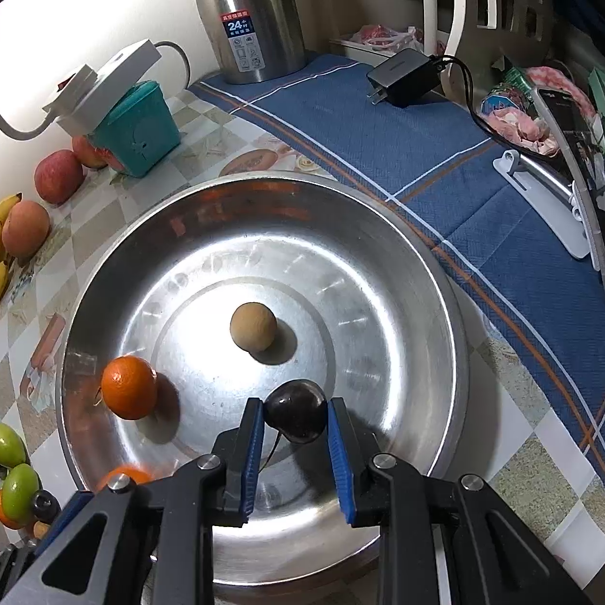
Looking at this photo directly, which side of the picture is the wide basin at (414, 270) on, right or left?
Right.
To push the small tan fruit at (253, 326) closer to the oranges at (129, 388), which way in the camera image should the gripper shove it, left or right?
Left.
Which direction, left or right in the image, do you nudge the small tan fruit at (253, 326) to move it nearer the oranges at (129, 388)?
Left.
